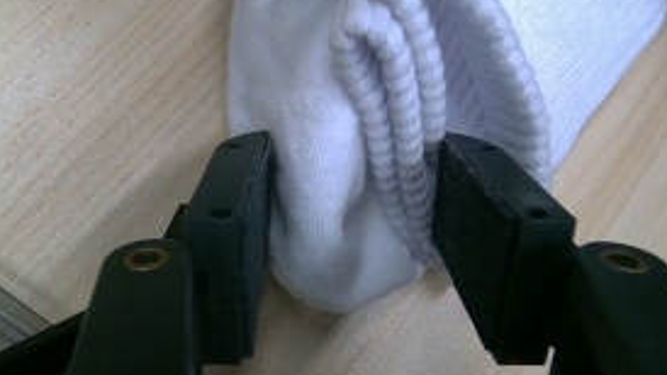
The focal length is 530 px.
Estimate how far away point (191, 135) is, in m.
0.111
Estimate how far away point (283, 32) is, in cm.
9.7
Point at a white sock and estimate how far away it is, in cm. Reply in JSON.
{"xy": [449, 8], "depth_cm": 8.8}
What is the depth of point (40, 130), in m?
0.103
